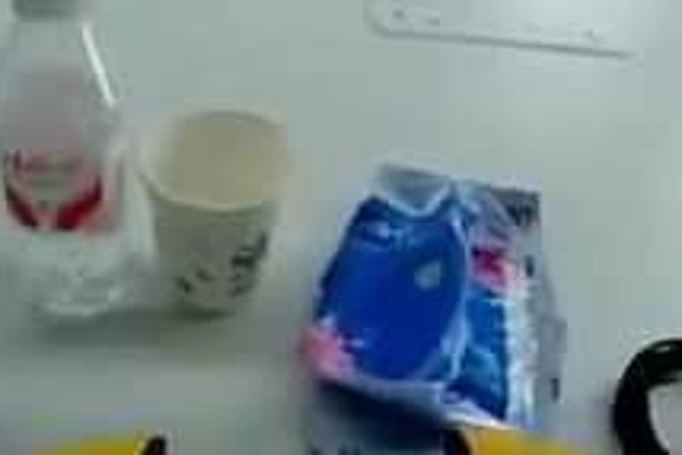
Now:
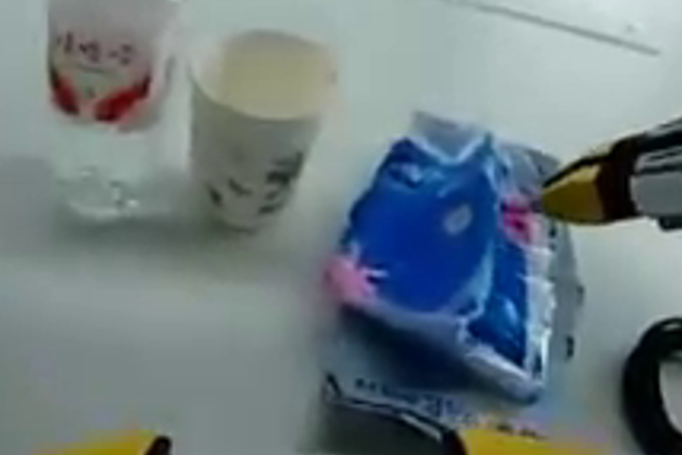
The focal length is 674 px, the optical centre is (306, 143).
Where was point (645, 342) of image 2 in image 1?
[634, 369]
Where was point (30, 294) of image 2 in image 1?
[18, 399]
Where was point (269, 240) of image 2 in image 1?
[243, 319]
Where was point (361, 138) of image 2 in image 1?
[331, 194]
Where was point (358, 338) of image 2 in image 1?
[338, 411]
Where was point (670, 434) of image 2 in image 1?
out of view
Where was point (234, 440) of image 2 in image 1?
out of view
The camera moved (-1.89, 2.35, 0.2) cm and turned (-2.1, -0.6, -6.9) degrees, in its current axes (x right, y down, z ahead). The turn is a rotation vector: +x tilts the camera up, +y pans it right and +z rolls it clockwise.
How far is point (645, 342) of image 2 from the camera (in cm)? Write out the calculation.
Match in image 1: (634, 369)
Lens distortion: too large to triangulate
Estimated depth ≈ 31.4 cm
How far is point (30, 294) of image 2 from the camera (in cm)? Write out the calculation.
Match in image 1: (18, 399)
Lens distortion: too large to triangulate
Estimated depth ≈ 26.9 cm
